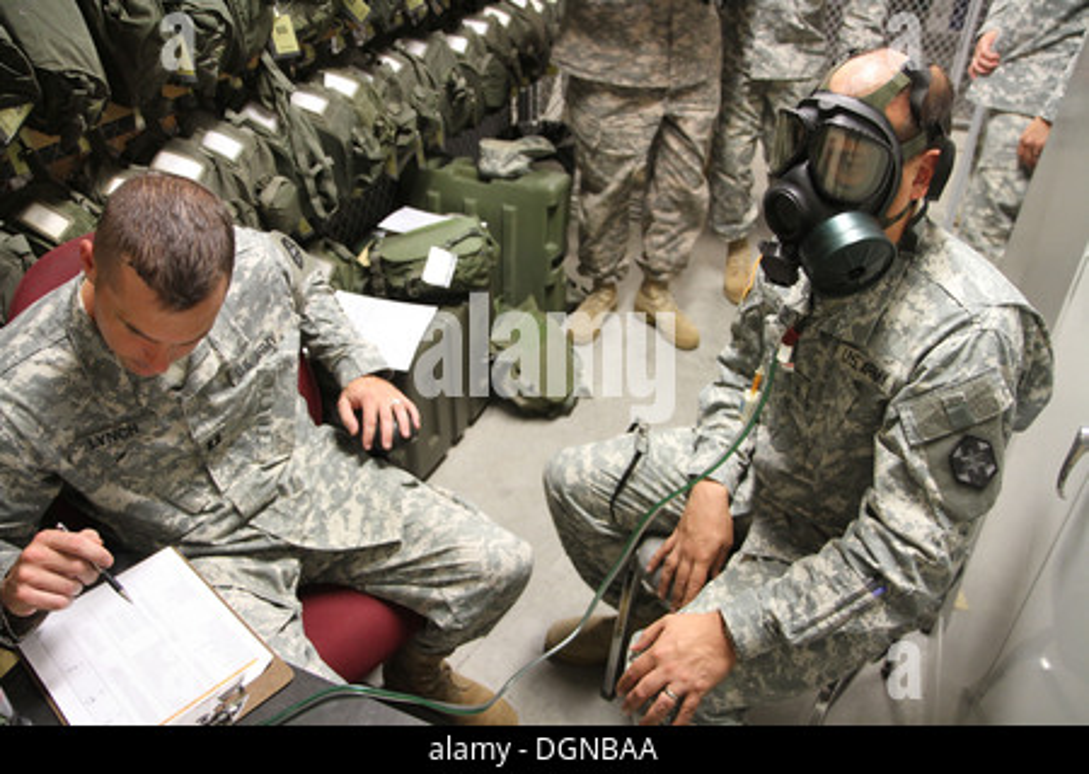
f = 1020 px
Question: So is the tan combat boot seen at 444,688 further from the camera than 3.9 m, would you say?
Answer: no

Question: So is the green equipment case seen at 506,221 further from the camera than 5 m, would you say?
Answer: no

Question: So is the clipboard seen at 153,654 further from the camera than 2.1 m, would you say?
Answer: no

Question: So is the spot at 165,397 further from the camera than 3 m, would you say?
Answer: no

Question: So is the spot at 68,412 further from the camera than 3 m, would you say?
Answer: no

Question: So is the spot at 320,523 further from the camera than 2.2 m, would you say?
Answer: no

